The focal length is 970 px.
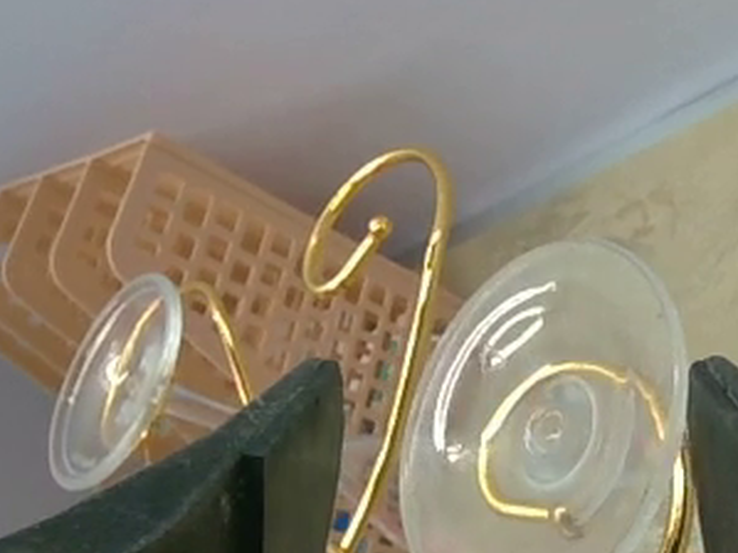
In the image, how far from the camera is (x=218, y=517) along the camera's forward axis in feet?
0.30

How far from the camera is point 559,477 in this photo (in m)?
0.16

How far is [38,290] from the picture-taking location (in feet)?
2.28

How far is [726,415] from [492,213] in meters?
0.65

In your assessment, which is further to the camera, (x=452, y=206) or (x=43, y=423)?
(x=43, y=423)

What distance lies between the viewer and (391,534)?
65.3 cm

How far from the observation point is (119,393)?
1.010 ft

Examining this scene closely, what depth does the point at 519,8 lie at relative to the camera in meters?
0.61

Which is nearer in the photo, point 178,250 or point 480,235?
point 178,250

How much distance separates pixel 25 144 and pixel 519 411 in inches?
26.29

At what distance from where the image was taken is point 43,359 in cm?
83.8

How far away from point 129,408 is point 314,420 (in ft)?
0.60

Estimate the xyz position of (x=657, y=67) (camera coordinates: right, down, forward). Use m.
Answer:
(0.197, -0.143, 0.642)

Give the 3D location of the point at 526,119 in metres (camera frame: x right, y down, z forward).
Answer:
(0.115, -0.114, 0.698)

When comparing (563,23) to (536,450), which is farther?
(563,23)

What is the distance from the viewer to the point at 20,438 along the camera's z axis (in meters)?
0.97

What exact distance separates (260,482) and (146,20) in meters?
0.59
